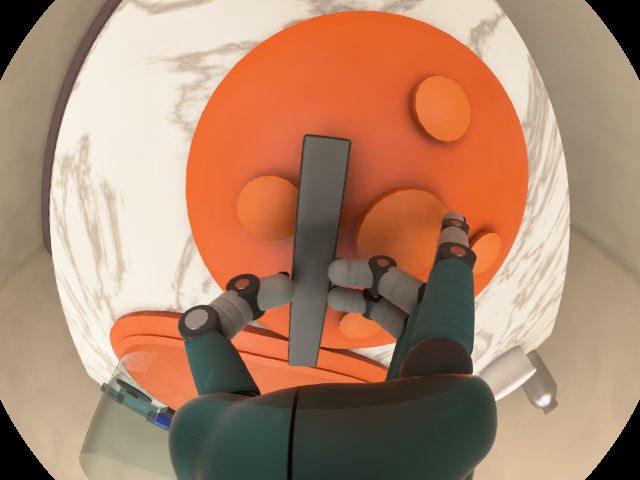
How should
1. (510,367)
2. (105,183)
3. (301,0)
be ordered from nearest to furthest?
(301,0), (105,183), (510,367)

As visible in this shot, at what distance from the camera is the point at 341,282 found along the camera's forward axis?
0.114 meters

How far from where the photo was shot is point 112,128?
12.5 cm

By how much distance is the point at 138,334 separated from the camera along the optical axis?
0.779ft

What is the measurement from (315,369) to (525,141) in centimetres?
39.0

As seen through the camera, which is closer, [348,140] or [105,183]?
[348,140]

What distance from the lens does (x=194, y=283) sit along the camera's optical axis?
0.706ft

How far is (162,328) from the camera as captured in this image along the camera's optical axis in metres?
0.232

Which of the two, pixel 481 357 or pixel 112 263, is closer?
pixel 112 263

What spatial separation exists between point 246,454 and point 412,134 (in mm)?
170

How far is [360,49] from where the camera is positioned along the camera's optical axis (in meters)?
0.102

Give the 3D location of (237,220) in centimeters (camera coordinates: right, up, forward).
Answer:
(-6.3, 1.5, 15.7)

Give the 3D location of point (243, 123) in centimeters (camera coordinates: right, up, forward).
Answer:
(-5.2, 7.9, 12.5)

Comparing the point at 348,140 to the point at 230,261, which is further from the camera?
the point at 230,261

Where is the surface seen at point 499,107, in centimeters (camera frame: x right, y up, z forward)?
(15.4, 11.4, 11.4)

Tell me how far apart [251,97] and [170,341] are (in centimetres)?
31.7

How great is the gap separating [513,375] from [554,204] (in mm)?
445

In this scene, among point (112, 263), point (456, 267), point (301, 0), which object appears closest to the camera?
point (456, 267)

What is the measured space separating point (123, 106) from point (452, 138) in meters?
0.291

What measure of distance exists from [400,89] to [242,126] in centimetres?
11.1

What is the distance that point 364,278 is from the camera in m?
0.110

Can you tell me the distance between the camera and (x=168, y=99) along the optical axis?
0.125 meters

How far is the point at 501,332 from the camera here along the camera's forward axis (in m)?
0.314
